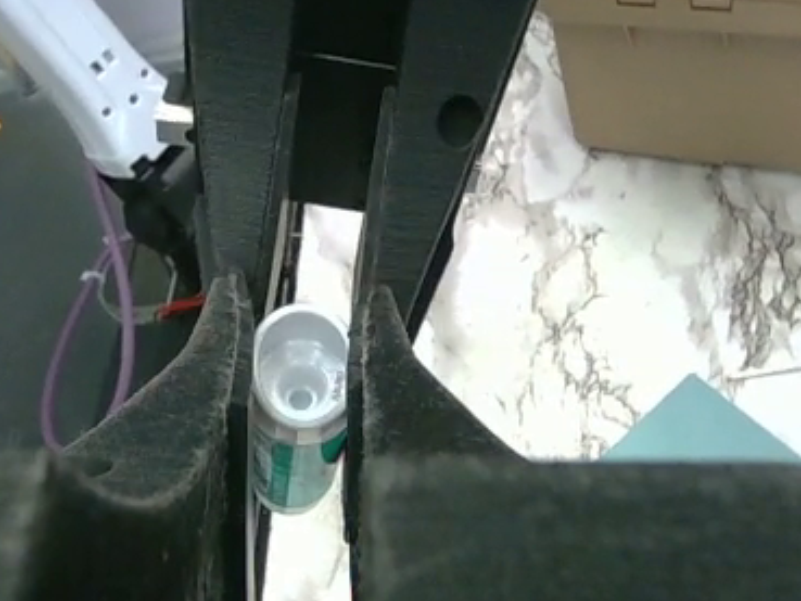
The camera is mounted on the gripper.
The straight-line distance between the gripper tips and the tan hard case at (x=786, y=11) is 38.5 cm.
